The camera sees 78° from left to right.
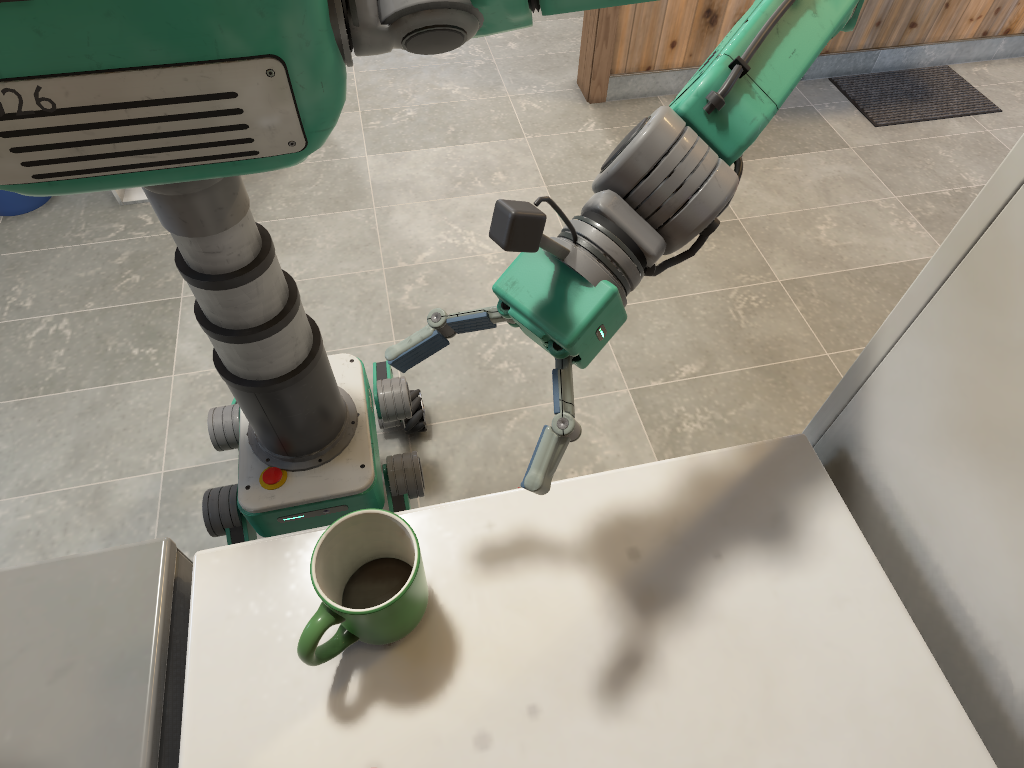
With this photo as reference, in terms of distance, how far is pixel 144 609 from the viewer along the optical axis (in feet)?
1.745

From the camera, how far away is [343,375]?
1.238 meters

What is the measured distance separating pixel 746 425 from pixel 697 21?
1651 mm

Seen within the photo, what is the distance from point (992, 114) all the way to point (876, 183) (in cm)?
78.4

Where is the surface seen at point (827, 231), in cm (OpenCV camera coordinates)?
(105.7, -51.1, 212.2)

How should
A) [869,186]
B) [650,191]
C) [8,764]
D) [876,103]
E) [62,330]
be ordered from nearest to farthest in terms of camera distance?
[650,191] → [8,764] → [62,330] → [869,186] → [876,103]

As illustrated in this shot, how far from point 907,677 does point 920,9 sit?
3003mm

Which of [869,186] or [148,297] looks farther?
[869,186]

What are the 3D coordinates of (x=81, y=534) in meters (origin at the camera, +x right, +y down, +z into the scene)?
(-0.987, 0.345, 1.453)

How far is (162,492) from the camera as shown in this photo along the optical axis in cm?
151.8

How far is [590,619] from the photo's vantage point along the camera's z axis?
534 millimetres

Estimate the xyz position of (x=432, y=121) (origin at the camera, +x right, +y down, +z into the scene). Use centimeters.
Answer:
(-30.9, -101.9, 246.0)

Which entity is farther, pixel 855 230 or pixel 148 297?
pixel 855 230

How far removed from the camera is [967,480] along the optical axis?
511 mm

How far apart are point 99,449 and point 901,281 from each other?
2340 mm

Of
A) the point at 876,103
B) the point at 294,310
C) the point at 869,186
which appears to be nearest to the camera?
the point at 294,310

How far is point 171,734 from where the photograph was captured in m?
0.510

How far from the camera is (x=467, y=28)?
60.6 cm

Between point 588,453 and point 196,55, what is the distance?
49.10 inches

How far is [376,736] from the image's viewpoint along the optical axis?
18.90 inches

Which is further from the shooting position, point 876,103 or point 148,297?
point 876,103

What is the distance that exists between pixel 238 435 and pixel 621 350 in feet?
3.396

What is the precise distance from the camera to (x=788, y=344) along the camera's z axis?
1.828 metres
